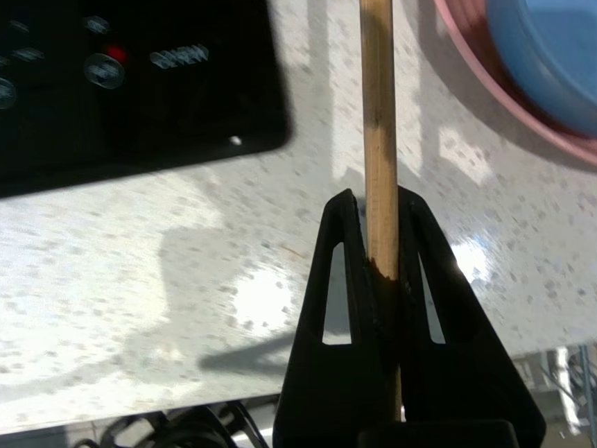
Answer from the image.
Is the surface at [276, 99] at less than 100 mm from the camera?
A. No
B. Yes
A.
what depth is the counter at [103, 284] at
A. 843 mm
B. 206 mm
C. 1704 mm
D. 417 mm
B.
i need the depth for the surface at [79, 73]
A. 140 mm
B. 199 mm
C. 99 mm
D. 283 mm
B.
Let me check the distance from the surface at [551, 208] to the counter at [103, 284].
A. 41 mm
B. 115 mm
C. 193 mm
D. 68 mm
C.
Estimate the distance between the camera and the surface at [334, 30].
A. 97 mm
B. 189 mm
B.
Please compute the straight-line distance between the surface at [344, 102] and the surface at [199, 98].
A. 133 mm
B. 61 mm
B.
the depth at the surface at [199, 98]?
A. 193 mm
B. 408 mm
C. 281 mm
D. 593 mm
A.
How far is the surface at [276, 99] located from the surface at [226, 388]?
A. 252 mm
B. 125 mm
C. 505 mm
B.
